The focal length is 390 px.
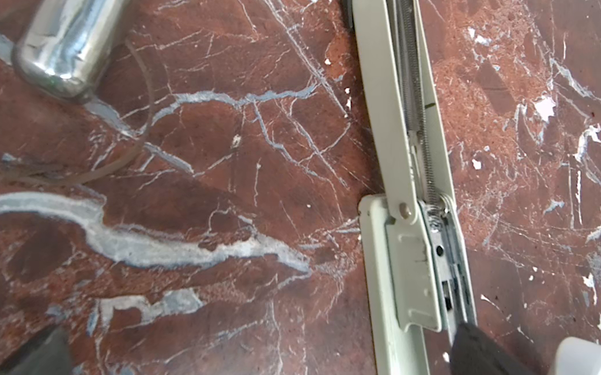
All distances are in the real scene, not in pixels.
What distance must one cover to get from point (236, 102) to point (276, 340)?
0.086 metres

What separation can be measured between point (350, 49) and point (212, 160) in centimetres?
8.6

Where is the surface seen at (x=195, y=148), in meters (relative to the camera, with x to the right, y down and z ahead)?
(-0.040, -0.014, 0.142)

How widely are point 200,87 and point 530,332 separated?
8.16 inches

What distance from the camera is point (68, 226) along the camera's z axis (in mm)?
120

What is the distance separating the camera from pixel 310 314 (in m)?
0.164

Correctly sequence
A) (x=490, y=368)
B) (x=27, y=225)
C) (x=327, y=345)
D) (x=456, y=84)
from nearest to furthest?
(x=490, y=368) → (x=27, y=225) → (x=327, y=345) → (x=456, y=84)

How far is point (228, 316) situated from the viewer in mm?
146

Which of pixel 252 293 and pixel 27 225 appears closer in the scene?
pixel 27 225

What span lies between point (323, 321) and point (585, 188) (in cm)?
20.6

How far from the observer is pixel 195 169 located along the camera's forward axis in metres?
0.142

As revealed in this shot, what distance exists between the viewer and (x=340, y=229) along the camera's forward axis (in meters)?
0.173

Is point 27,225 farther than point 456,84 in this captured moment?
No

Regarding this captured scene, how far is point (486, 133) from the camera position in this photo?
227 mm

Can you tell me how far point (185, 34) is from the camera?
0.464 feet

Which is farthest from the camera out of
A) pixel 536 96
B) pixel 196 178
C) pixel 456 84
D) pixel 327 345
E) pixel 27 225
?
pixel 536 96

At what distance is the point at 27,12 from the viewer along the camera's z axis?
0.374 feet

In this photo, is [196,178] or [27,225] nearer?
[27,225]

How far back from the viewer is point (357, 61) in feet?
0.605

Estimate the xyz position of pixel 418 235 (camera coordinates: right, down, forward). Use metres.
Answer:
(0.044, 0.016, 0.160)

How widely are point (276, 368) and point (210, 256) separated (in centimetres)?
4.7

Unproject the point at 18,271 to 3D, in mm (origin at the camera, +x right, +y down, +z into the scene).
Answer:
(-85, 24, 113)
